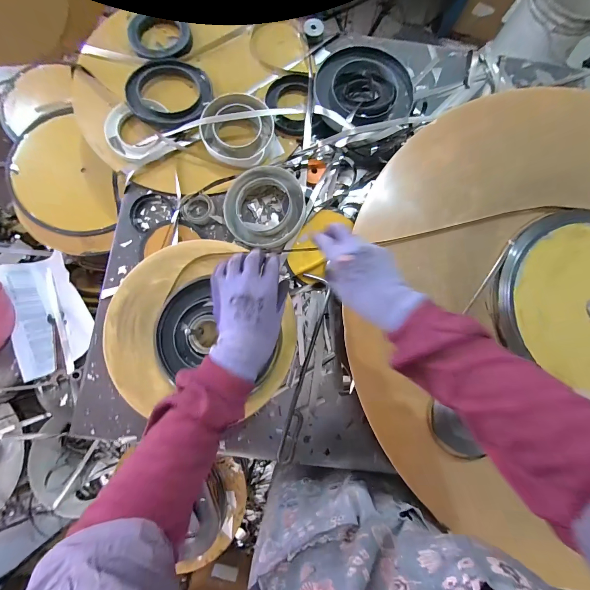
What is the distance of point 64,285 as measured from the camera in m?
0.699

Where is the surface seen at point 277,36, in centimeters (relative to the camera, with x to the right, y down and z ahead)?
(-3.5, -53.4, 56.4)

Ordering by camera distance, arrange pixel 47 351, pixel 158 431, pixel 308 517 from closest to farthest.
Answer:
1. pixel 158 431
2. pixel 308 517
3. pixel 47 351

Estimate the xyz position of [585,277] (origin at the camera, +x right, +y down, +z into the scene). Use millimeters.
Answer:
(494, -29, 463)

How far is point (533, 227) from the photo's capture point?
18.36 inches

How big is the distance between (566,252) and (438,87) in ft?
1.349

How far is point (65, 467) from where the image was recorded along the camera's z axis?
83.8 centimetres

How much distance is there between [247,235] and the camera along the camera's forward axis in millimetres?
501

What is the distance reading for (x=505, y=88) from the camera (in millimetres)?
563

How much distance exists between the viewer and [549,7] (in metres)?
1.128

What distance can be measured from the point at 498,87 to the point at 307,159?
43.9cm

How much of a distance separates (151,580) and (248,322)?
214 mm

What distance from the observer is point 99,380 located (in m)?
0.465

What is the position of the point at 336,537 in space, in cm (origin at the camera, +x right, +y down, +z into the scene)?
(4.4, 25.7, 28.9)

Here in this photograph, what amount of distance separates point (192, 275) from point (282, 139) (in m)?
0.324

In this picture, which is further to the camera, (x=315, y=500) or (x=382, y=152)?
(x=382, y=152)

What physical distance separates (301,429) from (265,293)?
27.8 cm

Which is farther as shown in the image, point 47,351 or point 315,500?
point 47,351

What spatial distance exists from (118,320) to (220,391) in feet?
0.817

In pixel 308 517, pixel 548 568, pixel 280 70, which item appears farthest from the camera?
pixel 280 70

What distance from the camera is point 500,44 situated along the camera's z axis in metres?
1.345

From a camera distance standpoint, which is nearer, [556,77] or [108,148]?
[108,148]

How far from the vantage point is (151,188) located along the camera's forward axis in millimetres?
514
